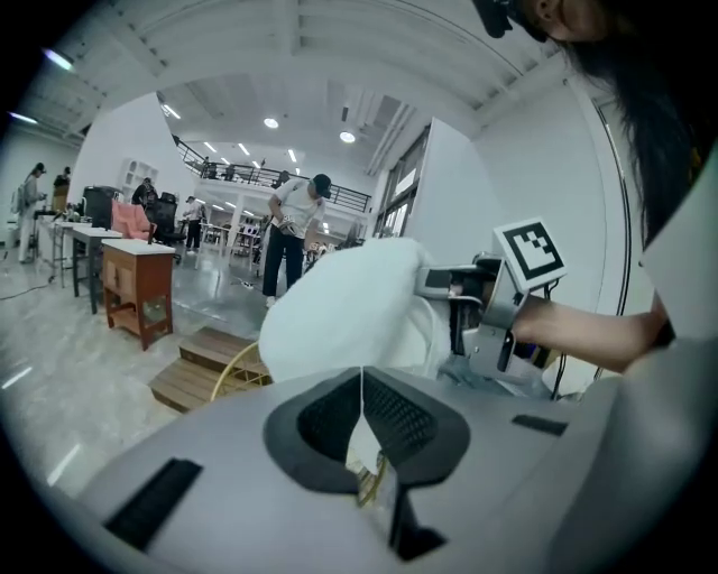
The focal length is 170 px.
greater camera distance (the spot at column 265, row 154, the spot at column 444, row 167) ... The spot at column 265, row 154.
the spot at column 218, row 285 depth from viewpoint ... 189 cm.
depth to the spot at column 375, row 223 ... 574 cm.
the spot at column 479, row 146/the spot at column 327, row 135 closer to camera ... The spot at column 479, row 146.
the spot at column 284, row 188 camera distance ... 155 cm.
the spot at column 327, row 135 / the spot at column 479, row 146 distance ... 567 cm.
